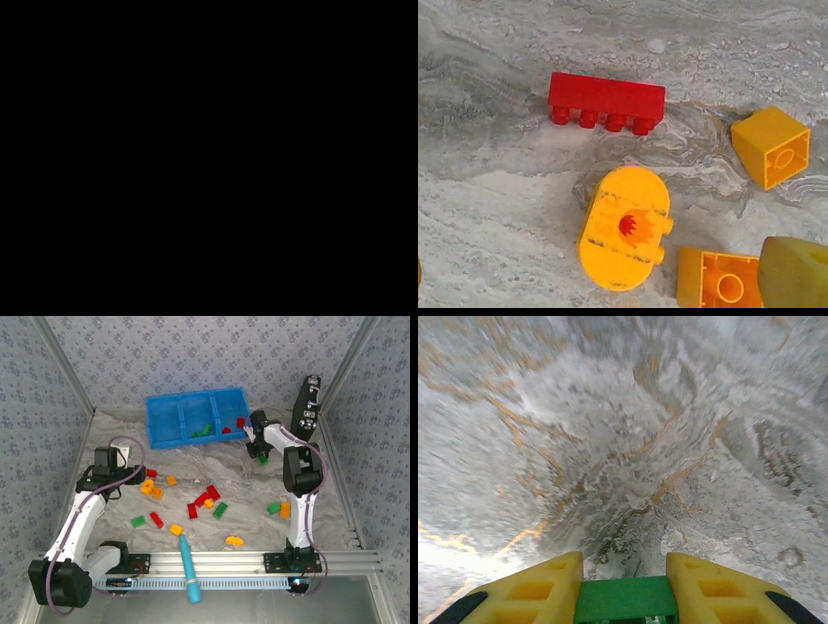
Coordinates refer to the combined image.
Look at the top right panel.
is the gripper right of the red four-stud brick at (x=607, y=102)
Yes or no?
no
If the end effector travels 200 millimetres straight along where it's pointed, does it stop short of the red four-stud brick at (x=607, y=102)? Yes or no?
no
